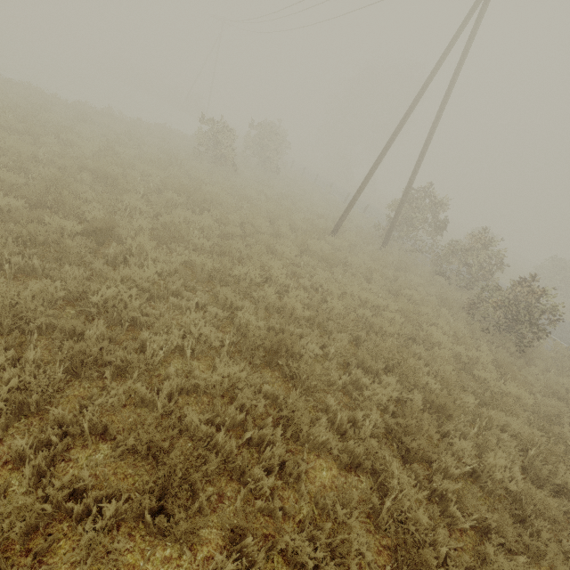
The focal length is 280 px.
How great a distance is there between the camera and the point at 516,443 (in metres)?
5.09

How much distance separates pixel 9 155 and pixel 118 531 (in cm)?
892

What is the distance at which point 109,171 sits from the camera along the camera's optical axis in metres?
8.58

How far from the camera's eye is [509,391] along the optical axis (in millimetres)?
6590

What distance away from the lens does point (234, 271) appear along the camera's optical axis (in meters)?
6.22

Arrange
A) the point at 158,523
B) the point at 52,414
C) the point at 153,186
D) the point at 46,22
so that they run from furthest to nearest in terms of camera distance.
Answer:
1. the point at 46,22
2. the point at 153,186
3. the point at 52,414
4. the point at 158,523

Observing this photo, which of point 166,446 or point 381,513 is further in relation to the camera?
point 381,513

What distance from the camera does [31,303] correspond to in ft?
12.3

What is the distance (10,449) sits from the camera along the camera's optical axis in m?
2.75

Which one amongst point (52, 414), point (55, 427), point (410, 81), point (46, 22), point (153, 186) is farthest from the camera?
point (46, 22)

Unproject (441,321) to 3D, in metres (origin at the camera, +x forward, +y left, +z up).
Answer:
(8.57, -4.70, -1.08)

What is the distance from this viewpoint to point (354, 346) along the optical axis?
6.62 meters

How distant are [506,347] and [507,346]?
40 millimetres

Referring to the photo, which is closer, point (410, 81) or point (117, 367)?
point (117, 367)

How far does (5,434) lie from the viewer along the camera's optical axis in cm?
283

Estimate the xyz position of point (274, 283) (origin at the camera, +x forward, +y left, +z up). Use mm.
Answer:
(7016, 252, 33)

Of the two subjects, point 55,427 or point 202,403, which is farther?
point 202,403

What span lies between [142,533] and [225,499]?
82cm

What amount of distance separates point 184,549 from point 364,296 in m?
6.67

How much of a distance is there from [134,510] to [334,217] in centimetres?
1508

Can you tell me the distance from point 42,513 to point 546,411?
30.3ft

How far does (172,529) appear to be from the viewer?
8.42 feet
